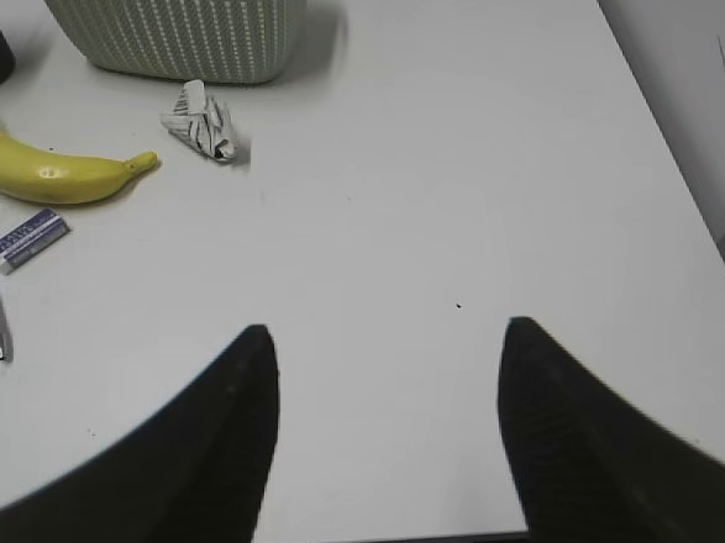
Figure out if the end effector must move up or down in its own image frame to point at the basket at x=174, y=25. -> Up.
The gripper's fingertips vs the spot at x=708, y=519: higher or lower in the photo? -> Higher.
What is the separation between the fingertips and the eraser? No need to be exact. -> ~0.36 m.
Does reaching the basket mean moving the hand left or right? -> Left.
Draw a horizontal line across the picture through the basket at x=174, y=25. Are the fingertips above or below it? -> Below.
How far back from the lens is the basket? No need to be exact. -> ~0.45 m.
